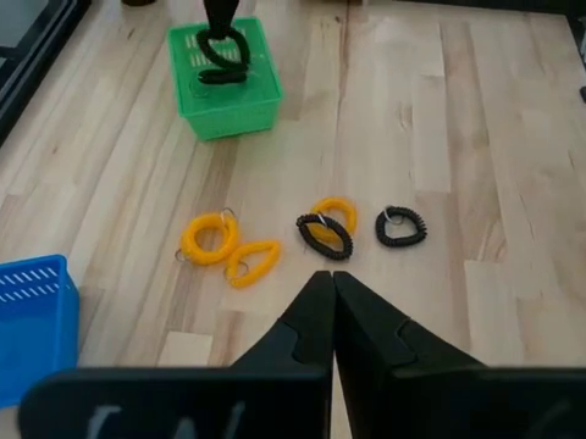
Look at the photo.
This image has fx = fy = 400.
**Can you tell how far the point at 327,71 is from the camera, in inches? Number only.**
21.1

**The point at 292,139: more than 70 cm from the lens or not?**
No.

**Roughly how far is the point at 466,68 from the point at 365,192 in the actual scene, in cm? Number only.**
26.1

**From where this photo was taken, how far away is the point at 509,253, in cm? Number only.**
40.0

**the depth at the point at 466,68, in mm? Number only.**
540

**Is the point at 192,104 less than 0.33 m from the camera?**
No.

